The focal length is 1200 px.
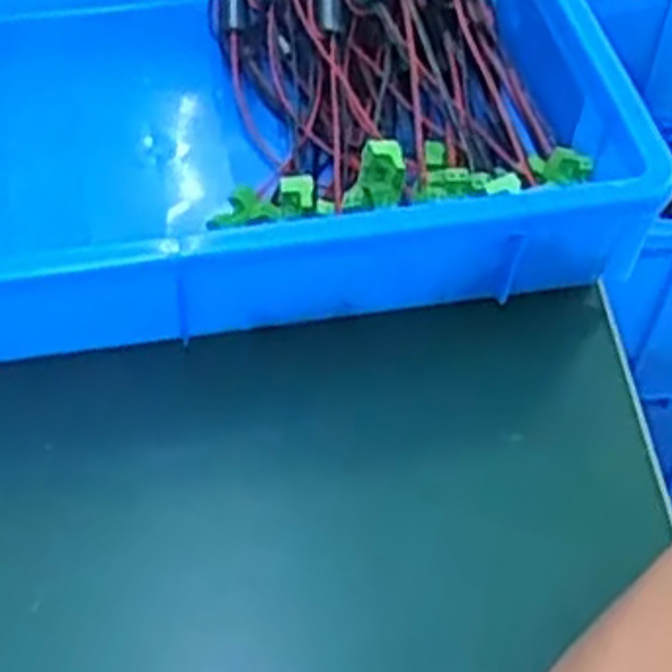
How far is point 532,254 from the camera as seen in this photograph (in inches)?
21.31

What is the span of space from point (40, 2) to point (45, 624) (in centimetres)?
35.6

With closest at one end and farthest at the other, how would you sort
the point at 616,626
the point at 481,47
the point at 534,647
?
the point at 616,626 → the point at 534,647 → the point at 481,47

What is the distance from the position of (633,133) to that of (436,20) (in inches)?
4.98

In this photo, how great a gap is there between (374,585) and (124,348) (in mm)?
150

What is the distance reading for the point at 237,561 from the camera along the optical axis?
1.585 feet

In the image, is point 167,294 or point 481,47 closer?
point 167,294

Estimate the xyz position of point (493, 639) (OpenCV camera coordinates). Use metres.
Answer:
(0.059, 0.115, 0.460)

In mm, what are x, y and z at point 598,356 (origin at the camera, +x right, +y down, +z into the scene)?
(118, 9, 548)

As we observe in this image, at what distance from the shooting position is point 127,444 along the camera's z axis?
51.0 centimetres

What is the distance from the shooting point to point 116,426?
0.513 meters

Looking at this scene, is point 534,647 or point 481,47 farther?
point 481,47

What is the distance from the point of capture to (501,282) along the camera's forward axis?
21.25 inches

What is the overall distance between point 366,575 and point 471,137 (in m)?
0.217

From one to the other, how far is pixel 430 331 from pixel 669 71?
29.99 inches

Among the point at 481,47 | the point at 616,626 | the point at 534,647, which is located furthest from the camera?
the point at 481,47

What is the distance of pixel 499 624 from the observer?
46.5 cm

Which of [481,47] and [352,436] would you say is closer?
[352,436]

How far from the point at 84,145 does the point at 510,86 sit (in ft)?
0.707

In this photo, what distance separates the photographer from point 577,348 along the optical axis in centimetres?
54.9

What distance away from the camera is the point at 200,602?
1.544ft

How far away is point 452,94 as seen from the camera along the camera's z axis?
579mm

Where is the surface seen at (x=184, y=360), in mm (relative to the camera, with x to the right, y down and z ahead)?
(-67, 11, 530)
